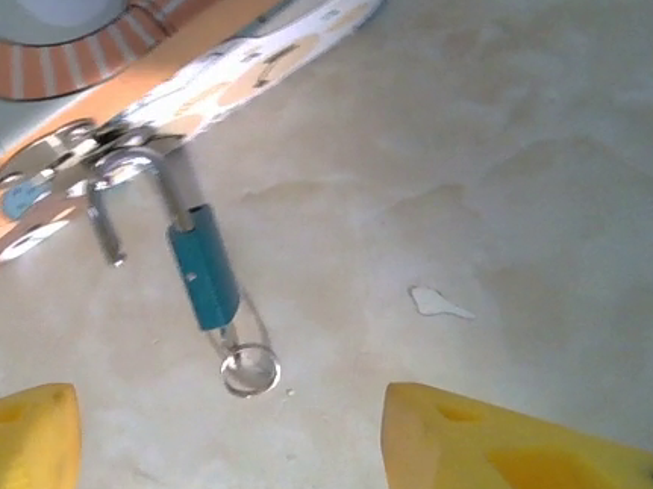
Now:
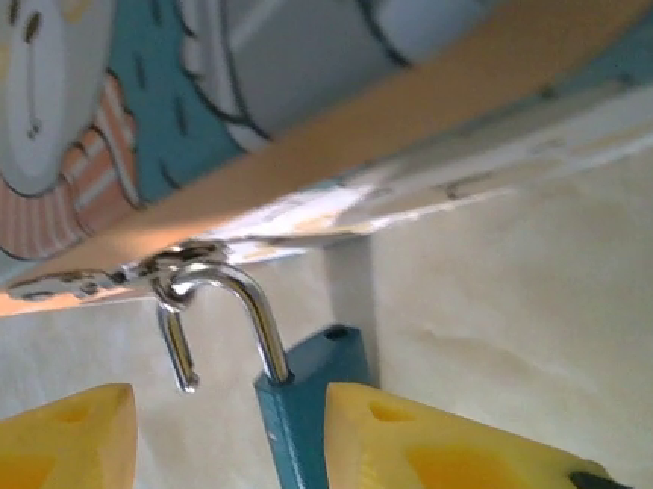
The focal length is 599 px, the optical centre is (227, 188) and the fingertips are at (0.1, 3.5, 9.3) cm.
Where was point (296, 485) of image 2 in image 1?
[215, 314]
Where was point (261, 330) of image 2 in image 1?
[168, 197]
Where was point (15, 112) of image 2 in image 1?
out of view
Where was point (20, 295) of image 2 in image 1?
out of view
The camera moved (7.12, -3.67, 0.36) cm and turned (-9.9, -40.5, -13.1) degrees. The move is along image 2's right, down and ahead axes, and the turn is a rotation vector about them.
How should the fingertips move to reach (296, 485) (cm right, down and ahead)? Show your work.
In image 1: (215, 314)
Lens distortion: small
Without the rotation = (215, 314) rotated by (9.9, 40.5, 13.1) degrees = (681, 275)
Disparity in x = 681 − 296 = 385 px
Pixels from centre = 681 − 227 = 454 px
Depth = (focal length × move right − pixels from centre × move ahead) ÷ disparity = (599 × 7.12 − 454 × 0.36) ÷ 385 = (4264.88 − 163.44) ÷ 385 = 4101.44 ÷ 385 = 10.7 cm
Right of the camera = (x − centre x) × depth ÷ focal length = (296 − 227) × 10.7 ÷ 599 = 1.2 cm
Down from the camera = (y − centre y) × depth ÷ focal length = (485 − 188) × 10.7 ÷ 599 = 5.3 cm
From the fingertips = (right, down, depth) − fingertips = (1.2, 5.3, 10.7) − (0.1, 3.5, 9.3) = (1.1, 1.8, 1.4) cm
Would the fingertips close on that exact spot? no
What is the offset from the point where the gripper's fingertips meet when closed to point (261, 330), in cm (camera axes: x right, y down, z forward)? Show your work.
In image 1: (168, 197)
Lens distortion: small
Without the rotation = (168, 197) rotated by (9.9, 40.5, 13.1) degrees = (658, 121)
Disparity in x = 658 − 261 = 397 px
Pixels from centre = 658 − 227 = 431 px
Depth = (focal length × move right − pixels from centre × move ahead) ÷ disparity = (599 × 7.12 − 431 × 0.36) ÷ 397 = (4264.88 − 155.16) ÷ 397 = 4109.72 ÷ 397 = 10.4 cm
Right of the camera = (x − centre x) × depth ÷ focal length = (261 − 227) × 10.4 ÷ 599 = 0.6 cm
Down from the camera = (y − centre y) × depth ÷ focal length = (330 − 188) × 10.4 ÷ 599 = 2.5 cm
From the fingertips = (right, down, depth) − fingertips = (0.6, 2.5, 10.4) − (0.1, 3.5, 9.3) = (0.5, -1.0, 1.1) cm
Would the fingertips close on that exact spot? maybe
